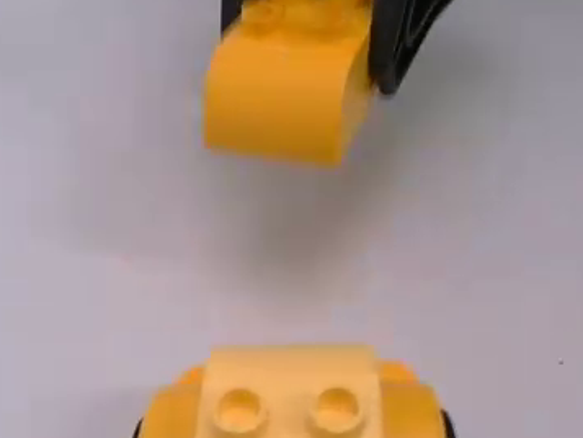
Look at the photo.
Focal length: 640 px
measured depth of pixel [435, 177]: 20 centimetres
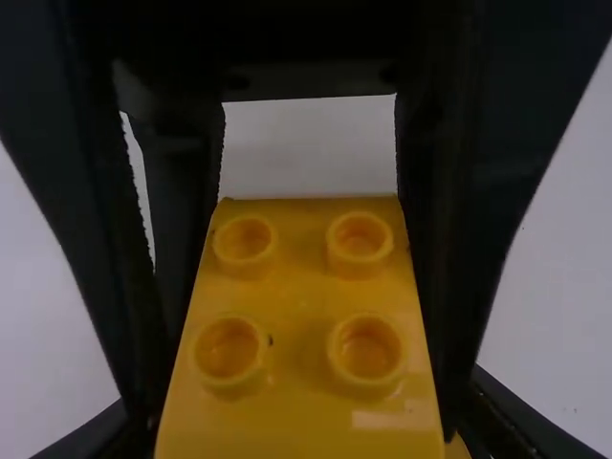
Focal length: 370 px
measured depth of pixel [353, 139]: 17 centimetres
